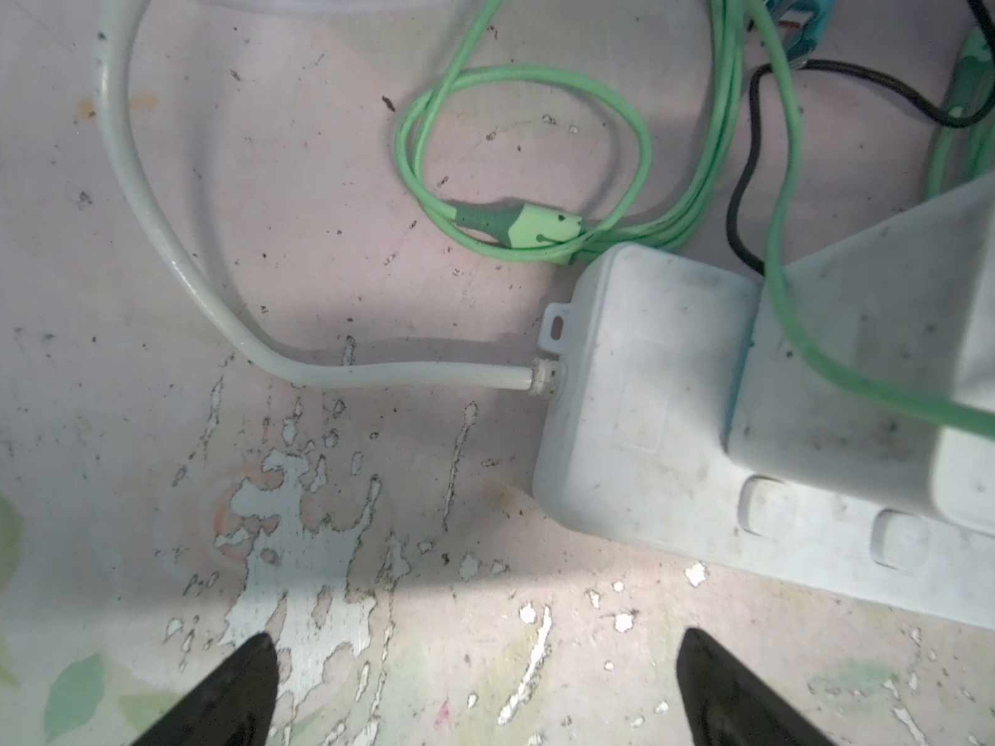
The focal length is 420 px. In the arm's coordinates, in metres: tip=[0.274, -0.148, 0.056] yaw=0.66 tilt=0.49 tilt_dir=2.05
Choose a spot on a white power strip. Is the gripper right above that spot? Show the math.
White power strip: pixel (637, 475)
Going straight down, the gripper lands at: (456, 571)
Gap right in the picture ~ 0.044 m
Gap up in the picture ~ 0.034 m
Picture right, in the arm's axes = (cos(yaw), sin(yaw)) = (cos(0.66), sin(0.66)) = (0.790, 0.613)
Picture up, in the arm's axes = (-sin(yaw), cos(yaw)) = (-0.613, 0.790)
Move = gap right * picture right + gap up * picture up = 0.044 * (0.790, 0.613) + 0.034 * (-0.613, 0.790) = (0.014, 0.054) m
New position = tip + move = (0.274, -0.148) + (0.014, 0.054) = (0.288, -0.094) m
Distance to move = sqrt(0.014**2 + 0.054**2) = 0.056 m
Lined up (within 0.02 m)? 0.056 >= 0.02, so no
